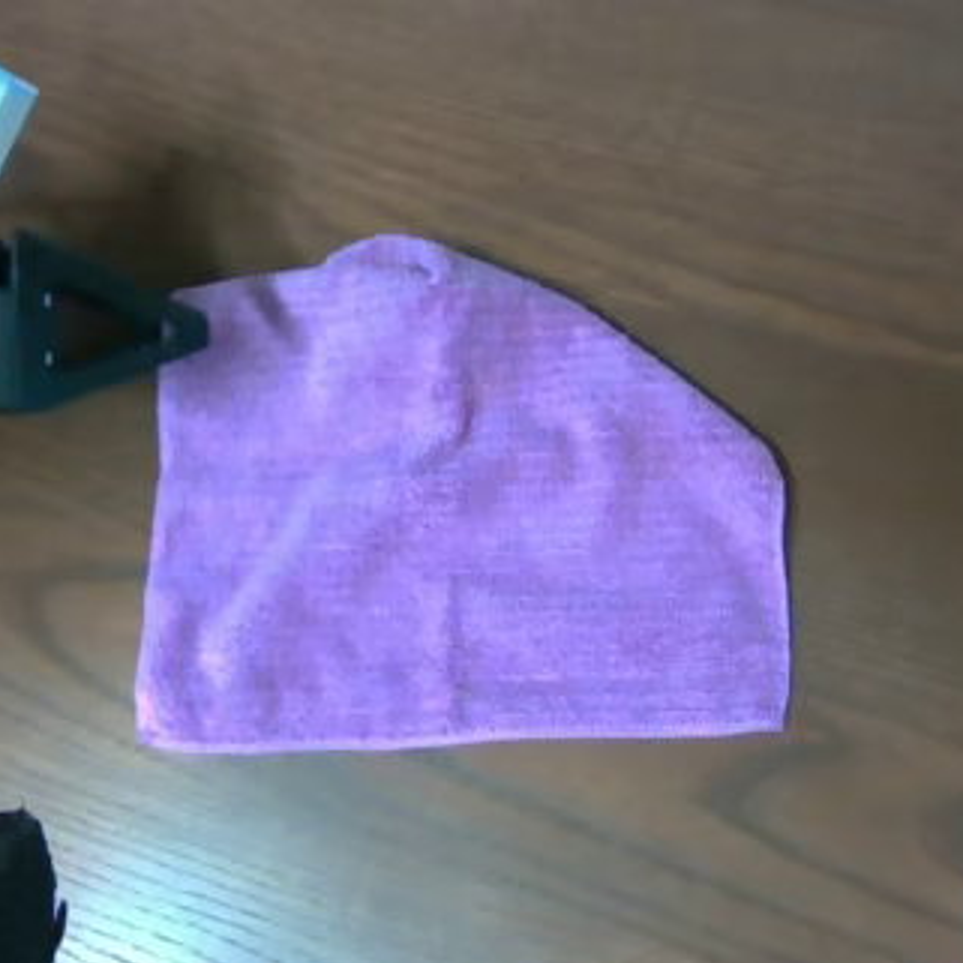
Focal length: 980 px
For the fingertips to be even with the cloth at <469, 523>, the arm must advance 13.1 inches.
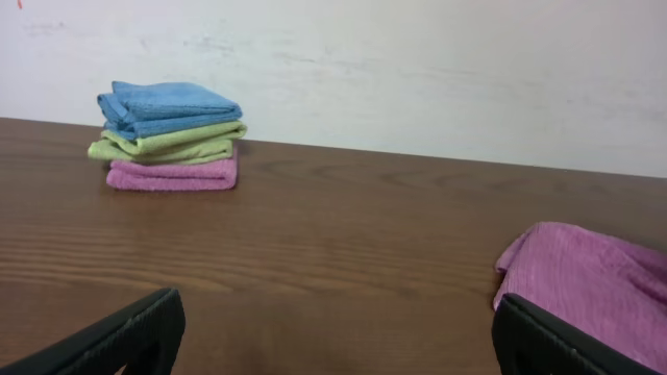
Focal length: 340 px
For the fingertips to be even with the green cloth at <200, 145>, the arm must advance 14.5 inches.
